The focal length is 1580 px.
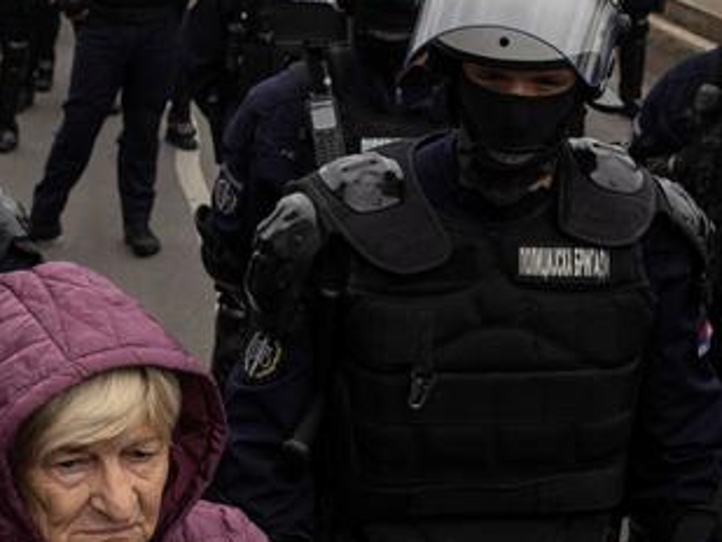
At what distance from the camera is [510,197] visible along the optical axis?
10.1 feet

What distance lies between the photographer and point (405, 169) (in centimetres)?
313

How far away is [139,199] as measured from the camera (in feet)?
28.1

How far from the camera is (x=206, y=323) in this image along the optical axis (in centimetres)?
751

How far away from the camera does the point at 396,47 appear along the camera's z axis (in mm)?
4945

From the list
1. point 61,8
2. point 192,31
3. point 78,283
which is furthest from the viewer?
point 61,8

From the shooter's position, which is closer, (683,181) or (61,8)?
(683,181)

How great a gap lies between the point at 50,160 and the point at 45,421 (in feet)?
21.9

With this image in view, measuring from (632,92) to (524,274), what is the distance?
362 inches

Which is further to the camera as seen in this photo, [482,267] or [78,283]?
[482,267]

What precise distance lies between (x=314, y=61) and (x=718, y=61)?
1.34m

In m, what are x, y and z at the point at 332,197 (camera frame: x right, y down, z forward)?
(-0.06, -0.14, 3.04)

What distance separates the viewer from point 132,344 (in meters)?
2.04

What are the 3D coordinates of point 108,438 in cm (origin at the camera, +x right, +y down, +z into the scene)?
(-33, 22, 204)

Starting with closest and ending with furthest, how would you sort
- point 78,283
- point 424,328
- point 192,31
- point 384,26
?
point 78,283, point 424,328, point 384,26, point 192,31

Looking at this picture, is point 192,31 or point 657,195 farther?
point 192,31

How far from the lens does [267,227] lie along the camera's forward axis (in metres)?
3.02

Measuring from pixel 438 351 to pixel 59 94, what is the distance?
1003cm

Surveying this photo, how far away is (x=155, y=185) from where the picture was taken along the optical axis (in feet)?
31.4

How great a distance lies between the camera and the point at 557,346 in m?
3.04

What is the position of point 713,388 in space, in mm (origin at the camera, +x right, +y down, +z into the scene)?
(682, 230, 3265)

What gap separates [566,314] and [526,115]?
0.39m

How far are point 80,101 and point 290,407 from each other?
5678mm
